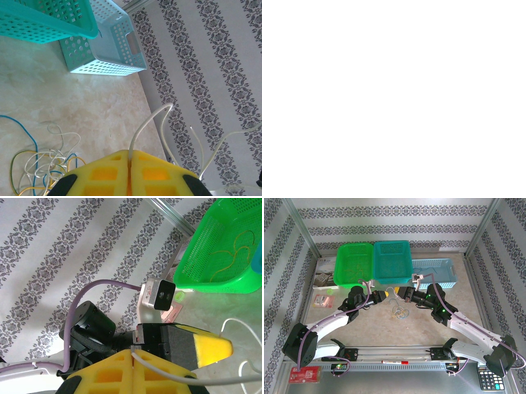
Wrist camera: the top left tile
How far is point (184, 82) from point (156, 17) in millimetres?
322

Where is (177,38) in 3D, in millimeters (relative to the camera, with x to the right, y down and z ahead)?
(213, -262, 693)

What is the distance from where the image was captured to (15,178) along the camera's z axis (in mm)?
202

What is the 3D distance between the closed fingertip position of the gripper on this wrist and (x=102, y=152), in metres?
0.28

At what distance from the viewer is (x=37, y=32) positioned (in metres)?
0.23

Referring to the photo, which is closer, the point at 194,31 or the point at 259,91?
the point at 259,91

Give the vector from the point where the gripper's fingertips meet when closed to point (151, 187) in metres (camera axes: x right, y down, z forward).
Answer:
(0.008, -0.002, -0.035)

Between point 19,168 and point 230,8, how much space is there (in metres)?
0.79

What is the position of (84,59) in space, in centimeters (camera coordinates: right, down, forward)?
(-8.3, -7.7, 31.0)

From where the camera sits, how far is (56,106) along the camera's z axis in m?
0.29

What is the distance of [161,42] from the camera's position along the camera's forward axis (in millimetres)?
725

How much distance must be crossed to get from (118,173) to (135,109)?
50.7 cm

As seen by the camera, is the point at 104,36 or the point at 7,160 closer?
the point at 7,160

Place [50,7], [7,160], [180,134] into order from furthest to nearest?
[180,134] → [50,7] → [7,160]

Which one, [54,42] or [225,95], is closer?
[54,42]

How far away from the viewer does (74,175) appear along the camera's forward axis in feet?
0.21

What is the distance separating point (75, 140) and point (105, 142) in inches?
3.49

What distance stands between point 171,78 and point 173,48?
13.2cm

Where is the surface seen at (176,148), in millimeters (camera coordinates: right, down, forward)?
(220, 223, 729)

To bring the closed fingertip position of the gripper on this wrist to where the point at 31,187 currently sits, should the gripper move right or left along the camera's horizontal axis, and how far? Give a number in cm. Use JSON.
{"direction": "left", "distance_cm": 12.9}

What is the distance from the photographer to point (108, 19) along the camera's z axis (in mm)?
540

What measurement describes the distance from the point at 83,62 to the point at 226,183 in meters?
0.73

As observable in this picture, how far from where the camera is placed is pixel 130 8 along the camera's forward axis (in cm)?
75.2

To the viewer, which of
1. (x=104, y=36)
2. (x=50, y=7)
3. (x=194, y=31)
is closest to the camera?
(x=50, y=7)

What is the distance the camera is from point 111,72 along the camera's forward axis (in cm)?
45.6

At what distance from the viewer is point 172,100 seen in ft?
2.37

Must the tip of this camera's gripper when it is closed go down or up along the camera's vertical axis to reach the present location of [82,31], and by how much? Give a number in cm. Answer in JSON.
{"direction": "up", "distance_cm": 13.8}
